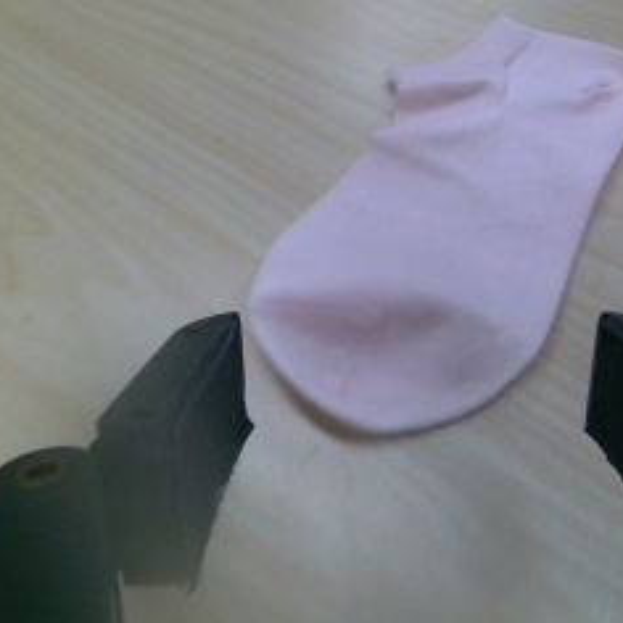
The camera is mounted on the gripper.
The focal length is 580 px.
Prompt: Give me the width of the pink sock at x=407, y=291, please.
A: 14.9 in
B: 9.0 in
C: 3.3 in
D: 5.4 in
Response: C

